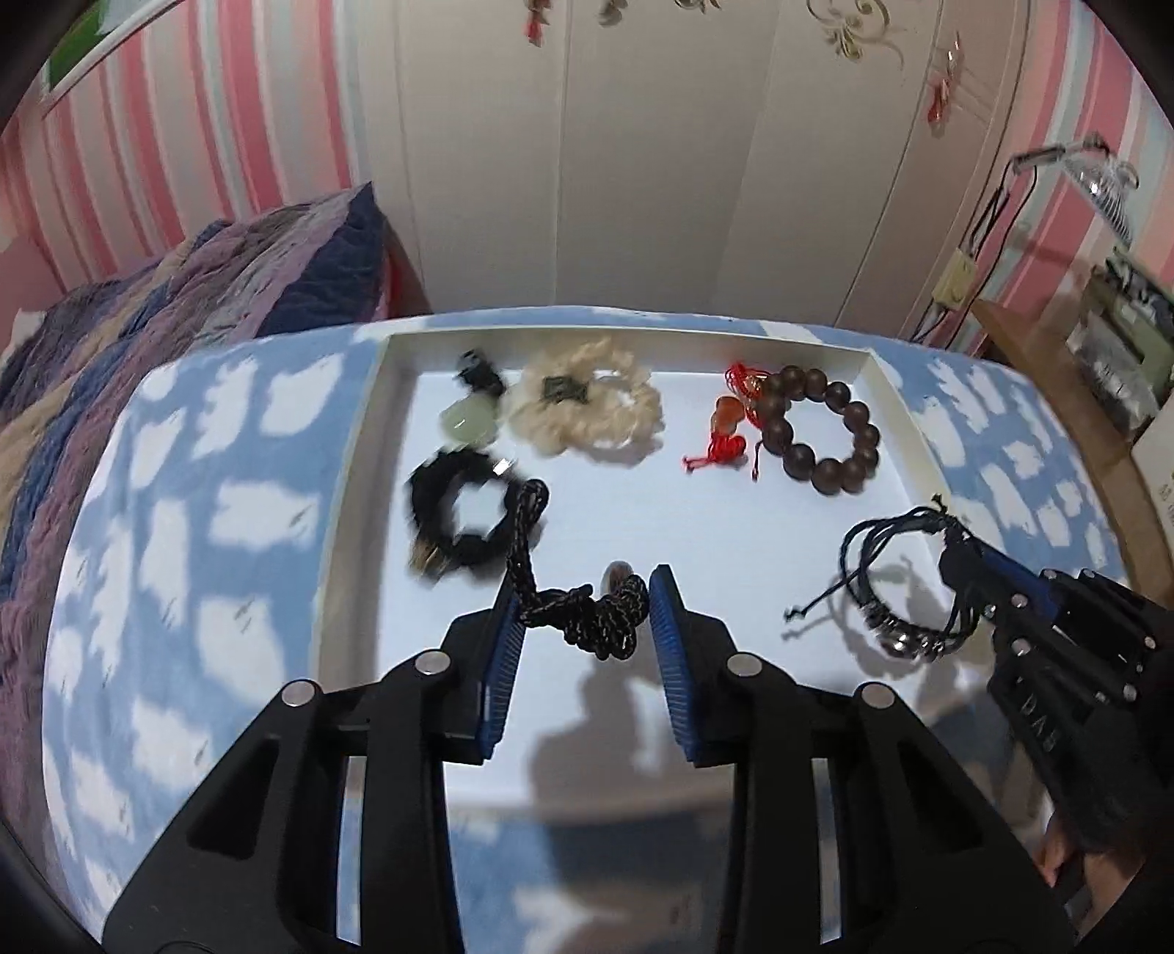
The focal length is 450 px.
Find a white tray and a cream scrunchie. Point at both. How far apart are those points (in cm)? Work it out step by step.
White tray: at (588, 746), depth ≈ 16.2 cm
Cream scrunchie: at (613, 419), depth ≈ 22.8 cm
Difference across the image ≈ 14.0 cm
Depth difference = 22.8 − 16.2 = 6.6 cm
Straight-line distance = √(difference across the image² + depth difference²) = √(14.0² + 6.6²) = 15.5 cm
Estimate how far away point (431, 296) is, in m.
1.000
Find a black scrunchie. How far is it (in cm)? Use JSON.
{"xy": [467, 465], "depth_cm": 21.3}
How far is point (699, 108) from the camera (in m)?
0.680
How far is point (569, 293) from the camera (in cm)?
104.9
